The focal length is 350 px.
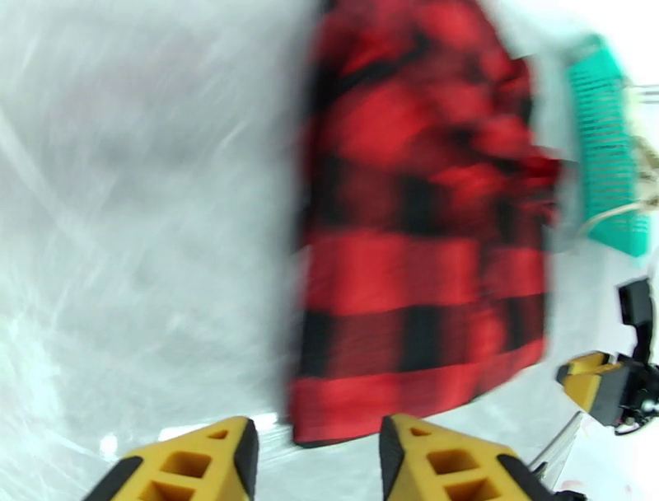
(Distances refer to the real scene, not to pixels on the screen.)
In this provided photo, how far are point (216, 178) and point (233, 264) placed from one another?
1.82 inches

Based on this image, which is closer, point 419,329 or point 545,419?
point 419,329

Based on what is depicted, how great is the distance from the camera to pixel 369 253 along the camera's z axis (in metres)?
0.178

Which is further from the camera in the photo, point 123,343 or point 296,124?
point 296,124

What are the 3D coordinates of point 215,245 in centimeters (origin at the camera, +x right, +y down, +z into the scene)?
(-5.4, -0.7, 17.4)

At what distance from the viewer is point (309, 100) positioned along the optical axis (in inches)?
7.46

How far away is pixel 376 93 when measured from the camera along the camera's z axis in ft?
0.590

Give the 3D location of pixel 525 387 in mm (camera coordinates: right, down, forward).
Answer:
(259, 163, 354)

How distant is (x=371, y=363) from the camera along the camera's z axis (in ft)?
0.591

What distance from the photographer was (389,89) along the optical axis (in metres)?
0.185

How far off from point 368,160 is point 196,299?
0.116m

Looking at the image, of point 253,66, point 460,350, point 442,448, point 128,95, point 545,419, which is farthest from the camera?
point 545,419

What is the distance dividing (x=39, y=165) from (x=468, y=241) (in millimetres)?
258

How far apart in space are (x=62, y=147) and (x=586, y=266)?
25.06 inches

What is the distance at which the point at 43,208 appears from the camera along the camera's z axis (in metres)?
0.128

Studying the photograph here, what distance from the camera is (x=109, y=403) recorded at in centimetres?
15.1

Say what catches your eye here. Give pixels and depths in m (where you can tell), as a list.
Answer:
- teal basket [606,156]
- shirt [420,247]: 0.192 m

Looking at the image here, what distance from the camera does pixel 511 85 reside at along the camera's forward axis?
25.5 cm
